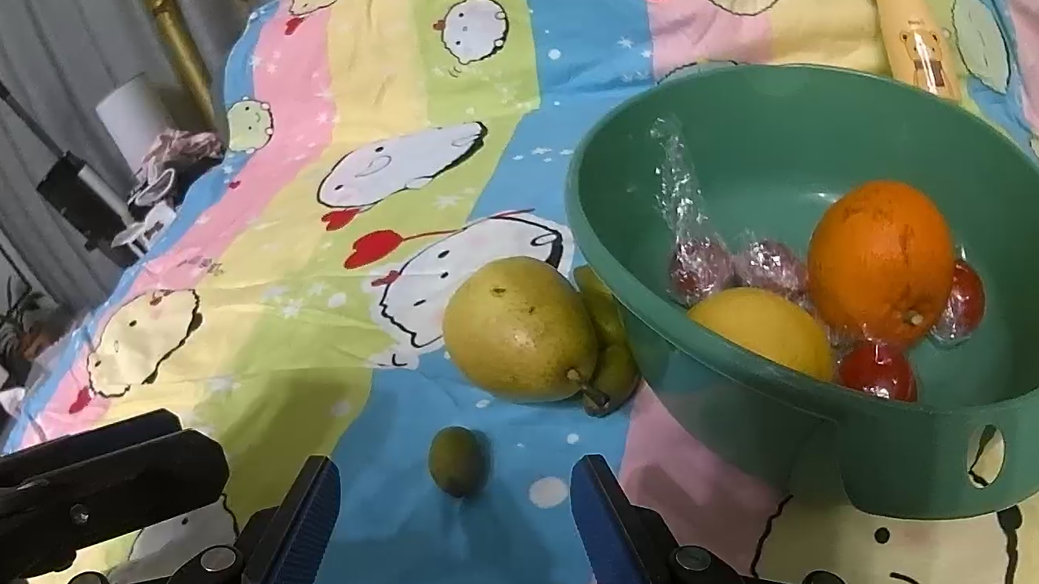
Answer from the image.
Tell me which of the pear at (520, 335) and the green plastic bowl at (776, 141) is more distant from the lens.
green plastic bowl

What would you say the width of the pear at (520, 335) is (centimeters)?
6

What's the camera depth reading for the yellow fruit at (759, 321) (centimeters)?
12

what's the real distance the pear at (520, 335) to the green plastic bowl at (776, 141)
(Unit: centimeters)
17

